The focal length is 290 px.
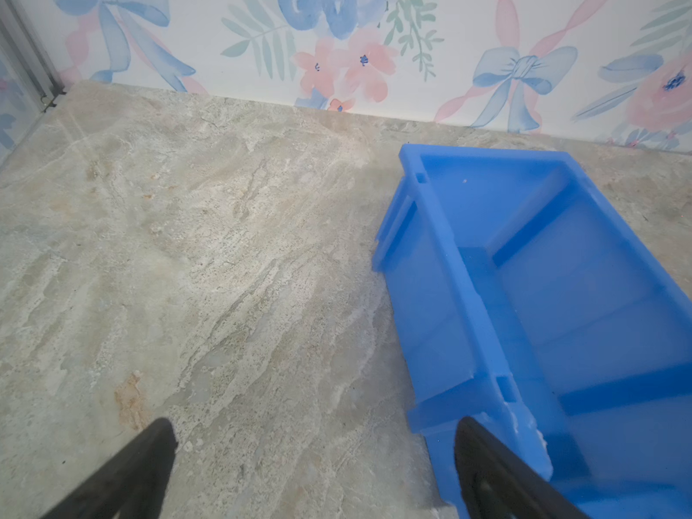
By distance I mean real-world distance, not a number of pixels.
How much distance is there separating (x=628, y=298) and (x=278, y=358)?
0.844 ft

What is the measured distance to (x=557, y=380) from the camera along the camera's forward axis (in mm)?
269

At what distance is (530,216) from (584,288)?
0.077 meters

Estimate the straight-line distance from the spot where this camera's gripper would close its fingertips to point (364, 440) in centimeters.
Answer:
14.7

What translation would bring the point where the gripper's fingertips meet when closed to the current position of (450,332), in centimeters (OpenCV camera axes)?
(7.4, -1.1, 9.3)

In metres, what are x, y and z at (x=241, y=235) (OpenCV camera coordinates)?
(-0.111, -0.023, 0.294)

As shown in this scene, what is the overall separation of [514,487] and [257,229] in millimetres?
279

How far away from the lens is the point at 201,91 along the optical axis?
0.427m

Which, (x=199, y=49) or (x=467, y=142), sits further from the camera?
(x=467, y=142)

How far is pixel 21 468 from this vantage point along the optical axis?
16.3cm

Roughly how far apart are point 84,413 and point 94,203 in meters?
0.198

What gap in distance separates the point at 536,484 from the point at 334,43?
473 mm

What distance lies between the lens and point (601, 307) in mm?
242

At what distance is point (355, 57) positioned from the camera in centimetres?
42.6

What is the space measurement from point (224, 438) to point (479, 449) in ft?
0.597

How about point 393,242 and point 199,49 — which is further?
point 199,49

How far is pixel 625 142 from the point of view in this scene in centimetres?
58.6

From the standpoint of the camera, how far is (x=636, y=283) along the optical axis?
0.223 meters

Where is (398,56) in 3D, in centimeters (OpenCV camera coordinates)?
(7.1, -27.0, 43.3)

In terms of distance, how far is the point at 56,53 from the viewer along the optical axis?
36.7cm

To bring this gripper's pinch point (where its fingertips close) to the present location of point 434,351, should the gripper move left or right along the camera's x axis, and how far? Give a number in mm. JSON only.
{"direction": "right", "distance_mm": 71}

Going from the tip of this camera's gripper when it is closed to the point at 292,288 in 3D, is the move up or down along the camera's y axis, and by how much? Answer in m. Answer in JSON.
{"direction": "up", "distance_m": 0.026}

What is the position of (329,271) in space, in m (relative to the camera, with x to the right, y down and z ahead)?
(-0.019, 0.012, 0.292)

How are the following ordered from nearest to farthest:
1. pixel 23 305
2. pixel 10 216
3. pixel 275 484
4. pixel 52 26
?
pixel 275 484, pixel 23 305, pixel 10 216, pixel 52 26

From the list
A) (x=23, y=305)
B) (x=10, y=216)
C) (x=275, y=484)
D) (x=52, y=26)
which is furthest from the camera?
(x=52, y=26)

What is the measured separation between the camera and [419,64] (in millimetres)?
445

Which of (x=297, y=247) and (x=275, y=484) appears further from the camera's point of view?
(x=297, y=247)
